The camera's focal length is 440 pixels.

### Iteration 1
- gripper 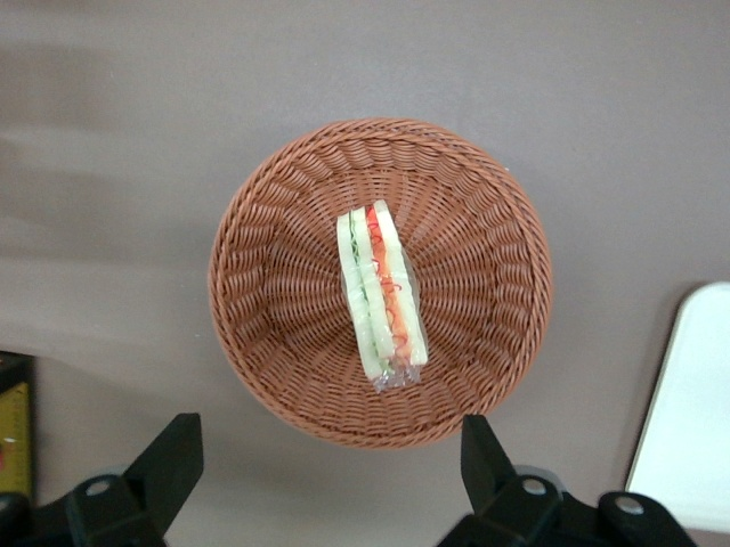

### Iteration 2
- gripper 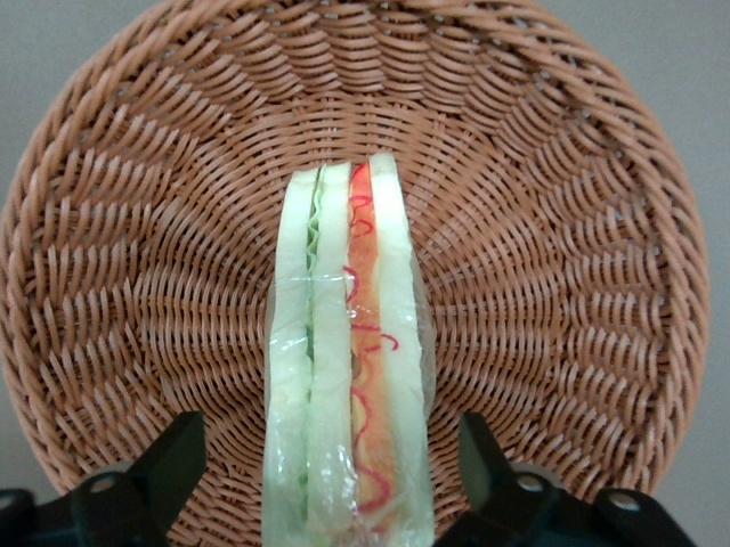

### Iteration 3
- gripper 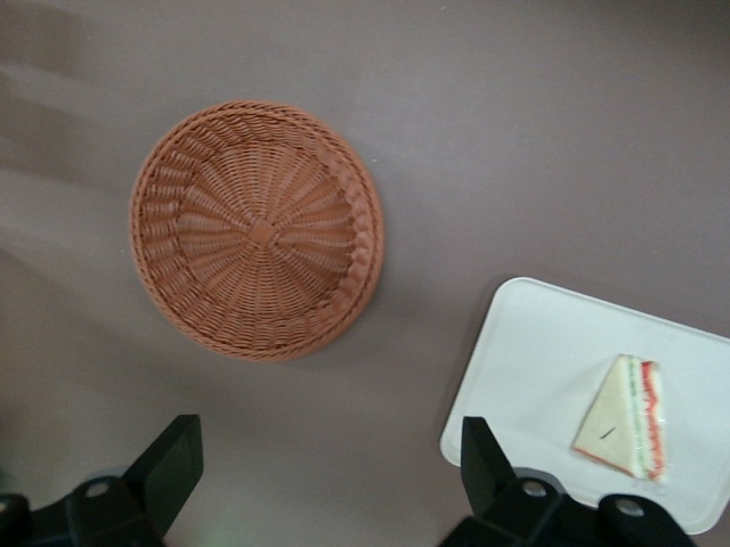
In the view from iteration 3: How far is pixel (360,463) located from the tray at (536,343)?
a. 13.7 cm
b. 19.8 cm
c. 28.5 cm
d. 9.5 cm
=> c
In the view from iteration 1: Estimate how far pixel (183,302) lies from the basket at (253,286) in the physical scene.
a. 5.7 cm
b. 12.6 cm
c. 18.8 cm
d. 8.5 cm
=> d
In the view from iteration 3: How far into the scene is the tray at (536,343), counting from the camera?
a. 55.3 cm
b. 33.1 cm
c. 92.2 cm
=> a
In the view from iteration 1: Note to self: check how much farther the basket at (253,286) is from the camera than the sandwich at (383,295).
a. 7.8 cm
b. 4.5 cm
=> a
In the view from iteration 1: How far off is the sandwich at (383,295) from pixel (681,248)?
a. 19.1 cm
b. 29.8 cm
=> b
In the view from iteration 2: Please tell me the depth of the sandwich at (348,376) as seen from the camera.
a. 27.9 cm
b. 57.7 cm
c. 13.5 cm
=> c
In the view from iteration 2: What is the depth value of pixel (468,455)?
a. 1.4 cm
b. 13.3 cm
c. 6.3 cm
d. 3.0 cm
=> b
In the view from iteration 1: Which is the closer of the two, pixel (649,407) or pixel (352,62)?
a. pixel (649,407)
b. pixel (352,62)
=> b
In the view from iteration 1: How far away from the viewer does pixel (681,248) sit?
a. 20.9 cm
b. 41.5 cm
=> b
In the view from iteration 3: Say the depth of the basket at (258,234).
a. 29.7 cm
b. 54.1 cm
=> b
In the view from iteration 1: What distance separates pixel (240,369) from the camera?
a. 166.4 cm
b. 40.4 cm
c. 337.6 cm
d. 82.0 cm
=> b
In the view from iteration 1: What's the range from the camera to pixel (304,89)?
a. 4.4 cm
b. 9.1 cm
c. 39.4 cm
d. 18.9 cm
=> c
